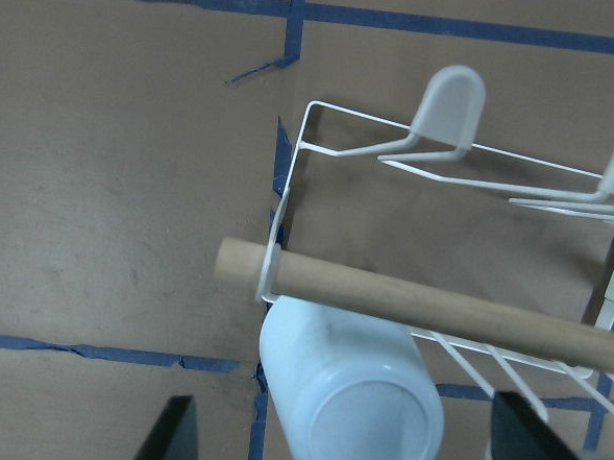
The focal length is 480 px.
(1) In the camera's picture, would you move the gripper up or down to point at the wooden rod located at (534, 334)?
Options: down | up
Solution: up
(2) Do we move right or left to line up with the wooden rod located at (534, 334)?
Options: right | left
Solution: right
